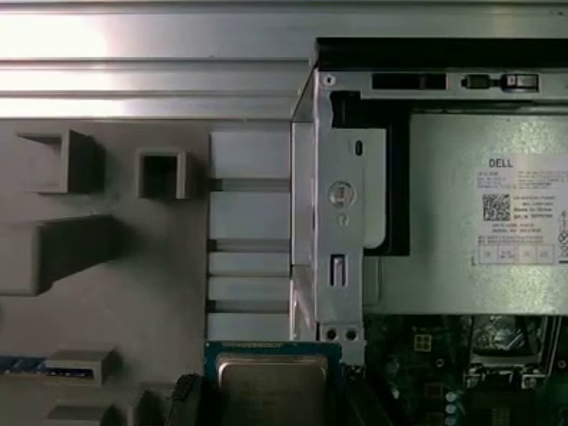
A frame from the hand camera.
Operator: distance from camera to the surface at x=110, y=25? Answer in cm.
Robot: Estimated at 37 centimeters.
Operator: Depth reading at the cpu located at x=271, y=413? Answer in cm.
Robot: It's roughly 15 centimeters from the lens.
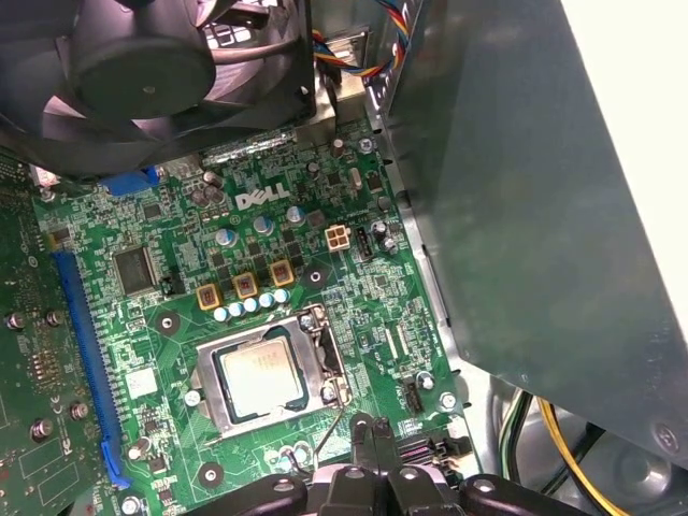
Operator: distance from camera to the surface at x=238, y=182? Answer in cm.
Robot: Estimated at 21 centimeters.
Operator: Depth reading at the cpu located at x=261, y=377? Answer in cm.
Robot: It's roughly 20 centimeters from the lens.
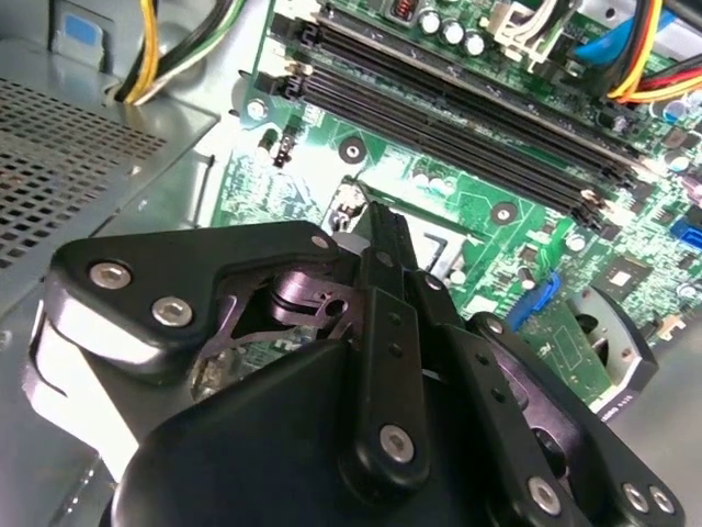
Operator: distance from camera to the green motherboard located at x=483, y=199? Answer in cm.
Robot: Estimated at 20 centimeters.
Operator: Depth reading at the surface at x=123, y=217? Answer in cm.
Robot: It's roughly 12 centimeters from the lens.
